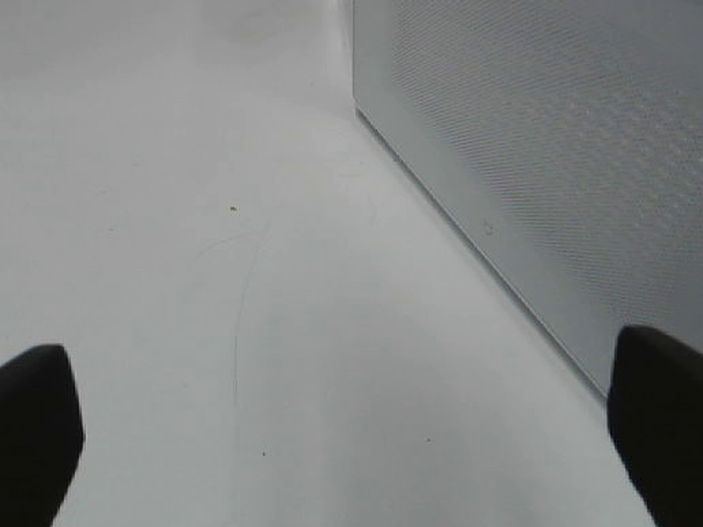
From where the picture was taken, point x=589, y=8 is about 27 cm away.
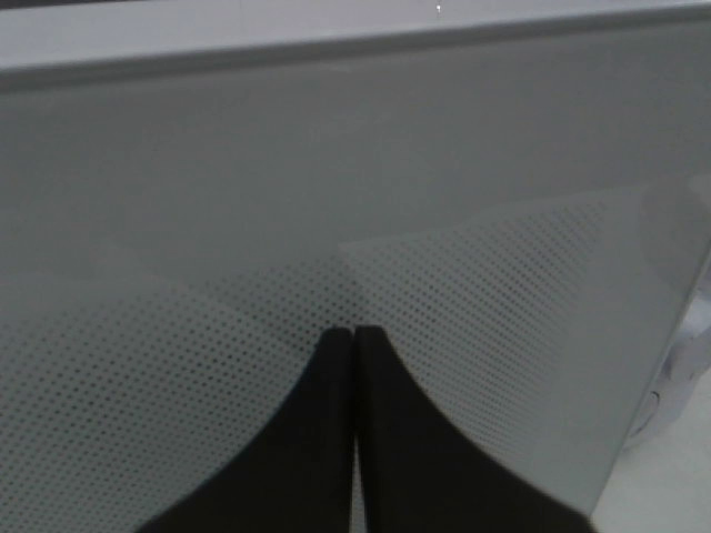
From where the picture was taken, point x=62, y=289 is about 10 cm away.
